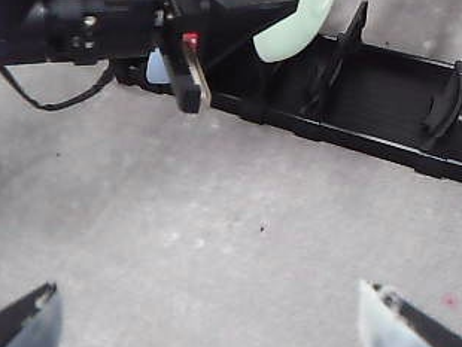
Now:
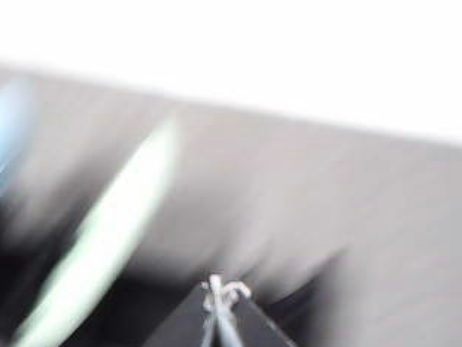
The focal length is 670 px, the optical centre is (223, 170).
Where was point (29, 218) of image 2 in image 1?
out of view
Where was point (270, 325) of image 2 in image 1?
on the gripper
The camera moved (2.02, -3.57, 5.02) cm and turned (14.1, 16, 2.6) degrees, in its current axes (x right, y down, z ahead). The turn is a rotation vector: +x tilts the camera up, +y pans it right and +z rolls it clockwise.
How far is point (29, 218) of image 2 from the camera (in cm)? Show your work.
Match in image 1: out of view, so can't triangulate
Estimated depth ≈ 66.2 cm
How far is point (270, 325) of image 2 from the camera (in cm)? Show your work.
Match in image 1: it moves with the camera, so can't triangulate
Estimated depth ≈ 11.0 cm
